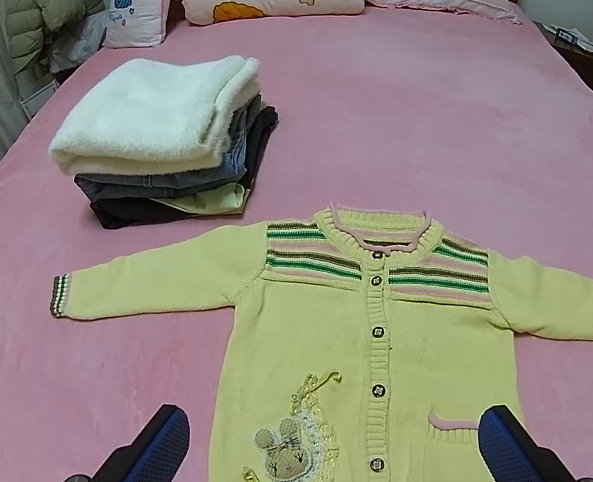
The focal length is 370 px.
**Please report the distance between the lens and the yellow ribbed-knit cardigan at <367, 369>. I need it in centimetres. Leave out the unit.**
33.3

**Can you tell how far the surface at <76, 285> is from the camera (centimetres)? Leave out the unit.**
45.1

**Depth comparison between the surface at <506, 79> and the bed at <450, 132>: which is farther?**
surface at <506, 79>

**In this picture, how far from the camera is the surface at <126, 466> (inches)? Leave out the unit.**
2.8

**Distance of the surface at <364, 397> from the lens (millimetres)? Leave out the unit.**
313

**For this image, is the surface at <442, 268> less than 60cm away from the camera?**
yes

